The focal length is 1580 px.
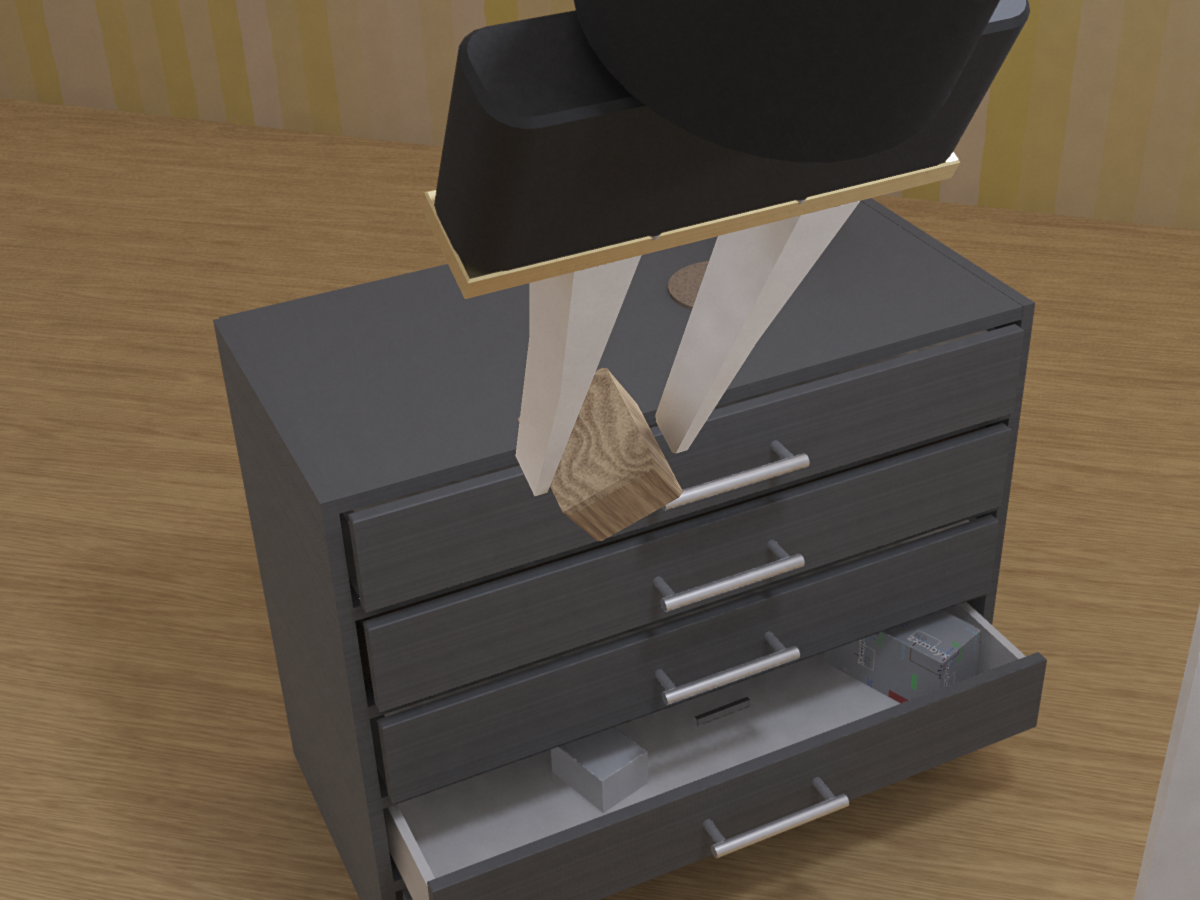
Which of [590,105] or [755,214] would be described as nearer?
[590,105]

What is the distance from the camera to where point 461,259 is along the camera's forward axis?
0.981 feet

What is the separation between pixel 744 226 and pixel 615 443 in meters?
0.092

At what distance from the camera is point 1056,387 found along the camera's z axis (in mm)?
2147

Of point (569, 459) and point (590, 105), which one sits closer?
point (590, 105)

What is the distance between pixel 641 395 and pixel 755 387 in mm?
90

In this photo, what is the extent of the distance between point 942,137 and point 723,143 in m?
0.080

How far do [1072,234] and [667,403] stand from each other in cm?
227.5

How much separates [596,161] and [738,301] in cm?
9.2

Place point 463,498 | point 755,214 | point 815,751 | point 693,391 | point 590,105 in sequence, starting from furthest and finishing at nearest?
point 815,751
point 463,498
point 693,391
point 755,214
point 590,105

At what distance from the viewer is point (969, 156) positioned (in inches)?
102.43

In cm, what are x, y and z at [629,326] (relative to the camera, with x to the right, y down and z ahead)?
(2.4, -10.1, 129.9)

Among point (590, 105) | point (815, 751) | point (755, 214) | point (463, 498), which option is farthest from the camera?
point (815, 751)

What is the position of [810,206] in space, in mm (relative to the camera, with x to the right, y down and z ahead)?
(43, -50, 327)

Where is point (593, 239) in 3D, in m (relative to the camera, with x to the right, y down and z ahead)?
(-0.001, -0.040, 0.301)

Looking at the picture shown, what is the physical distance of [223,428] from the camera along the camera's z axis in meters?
2.125

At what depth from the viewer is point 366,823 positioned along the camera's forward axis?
50.58 inches

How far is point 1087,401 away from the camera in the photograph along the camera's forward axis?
2.115 meters

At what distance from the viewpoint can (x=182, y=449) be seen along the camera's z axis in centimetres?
208.5

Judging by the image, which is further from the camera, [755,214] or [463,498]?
[463,498]

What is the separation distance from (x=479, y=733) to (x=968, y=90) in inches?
39.46

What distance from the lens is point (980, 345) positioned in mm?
1290

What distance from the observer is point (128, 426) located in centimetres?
213.7
